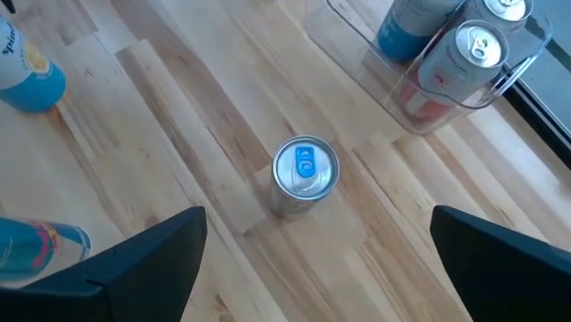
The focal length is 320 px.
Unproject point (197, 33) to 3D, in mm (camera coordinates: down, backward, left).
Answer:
(-169, -429, 117)

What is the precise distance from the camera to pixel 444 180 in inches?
15.58

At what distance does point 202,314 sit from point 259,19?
0.374 metres

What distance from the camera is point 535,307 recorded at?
6.5 centimetres

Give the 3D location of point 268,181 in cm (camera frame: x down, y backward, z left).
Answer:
(2.4, -37.8, 1.9)

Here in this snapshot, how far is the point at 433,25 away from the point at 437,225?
333 mm

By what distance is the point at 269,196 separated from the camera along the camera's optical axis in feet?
1.225

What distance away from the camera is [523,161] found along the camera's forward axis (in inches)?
16.20

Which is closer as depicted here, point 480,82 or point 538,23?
point 480,82

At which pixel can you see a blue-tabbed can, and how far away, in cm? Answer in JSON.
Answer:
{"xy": [305, 173], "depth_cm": 24.6}

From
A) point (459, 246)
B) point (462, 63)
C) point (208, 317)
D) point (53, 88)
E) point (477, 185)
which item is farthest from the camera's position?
point (477, 185)

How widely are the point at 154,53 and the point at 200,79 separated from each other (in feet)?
0.227

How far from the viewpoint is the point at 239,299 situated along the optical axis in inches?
13.38

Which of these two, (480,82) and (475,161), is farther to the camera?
(475,161)

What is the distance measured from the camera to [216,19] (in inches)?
17.24

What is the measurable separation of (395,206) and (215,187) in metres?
0.214

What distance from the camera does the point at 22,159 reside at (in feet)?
1.195

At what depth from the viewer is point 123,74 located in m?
0.404
